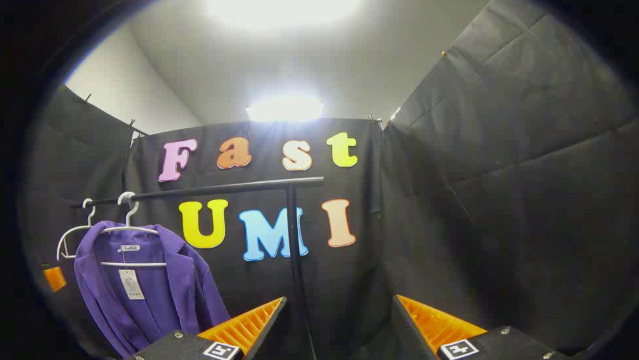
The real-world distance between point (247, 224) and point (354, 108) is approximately 310cm.
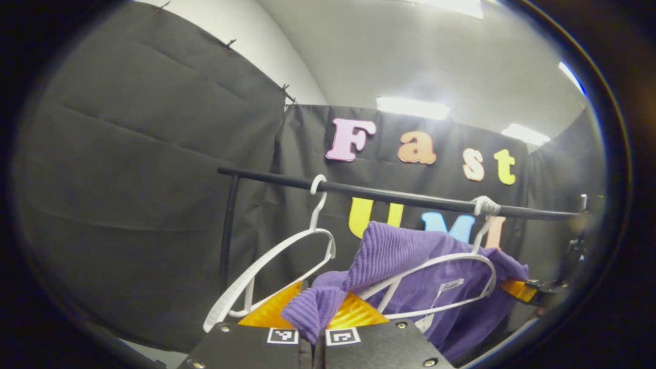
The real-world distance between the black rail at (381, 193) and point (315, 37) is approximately 245cm.
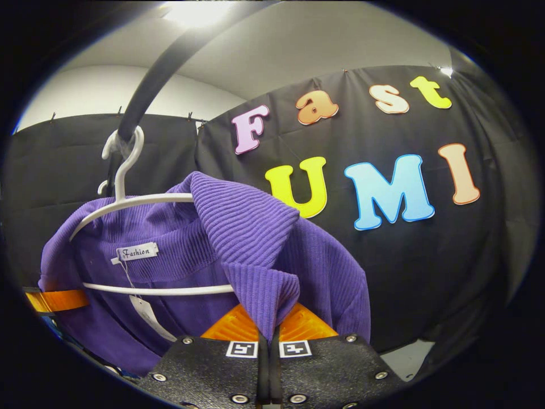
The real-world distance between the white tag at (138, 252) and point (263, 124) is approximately 108cm.
